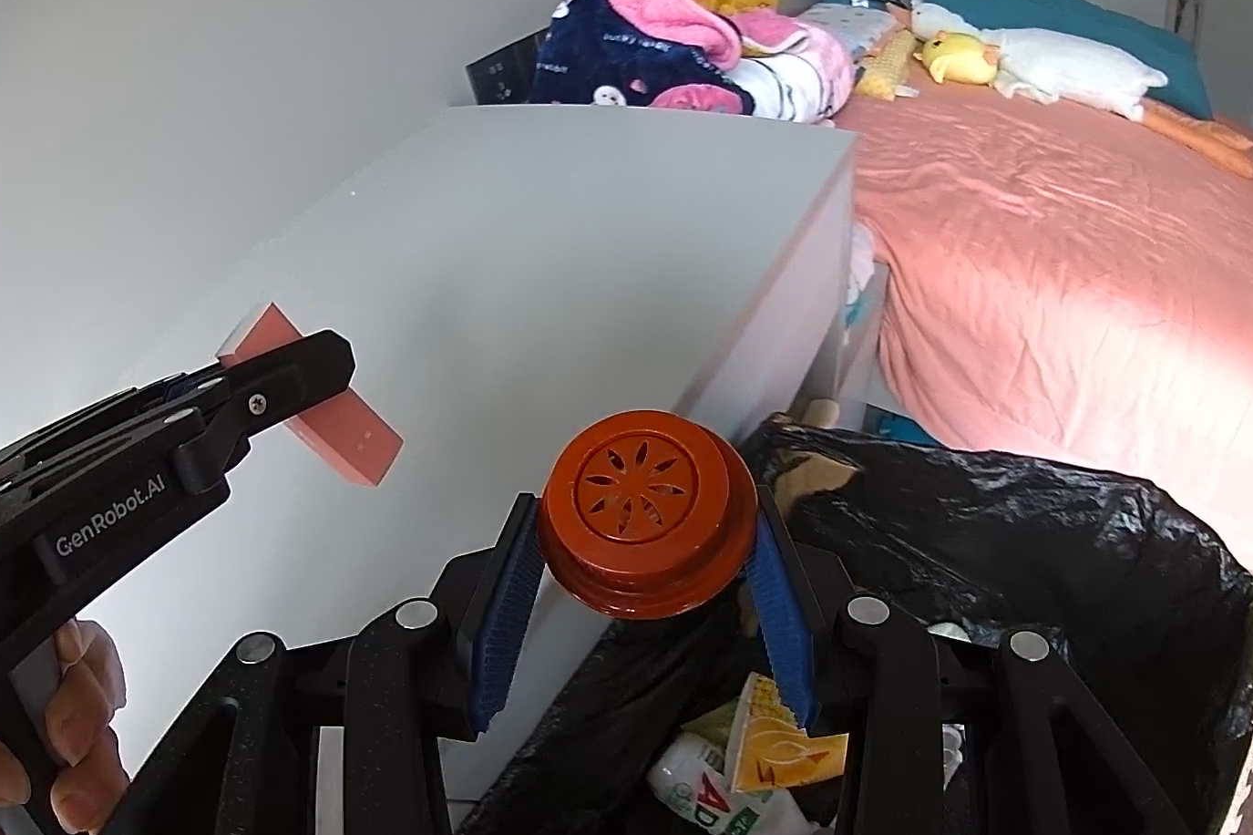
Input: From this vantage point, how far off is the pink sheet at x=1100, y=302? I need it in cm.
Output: 60.1 centimeters
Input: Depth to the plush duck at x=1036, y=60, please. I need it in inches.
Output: 39.5 inches
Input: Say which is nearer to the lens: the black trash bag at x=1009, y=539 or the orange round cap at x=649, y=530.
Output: The orange round cap
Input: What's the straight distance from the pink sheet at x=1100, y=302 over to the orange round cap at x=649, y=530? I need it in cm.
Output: 83.4 centimeters
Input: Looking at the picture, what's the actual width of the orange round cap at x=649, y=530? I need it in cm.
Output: 4.1 centimeters
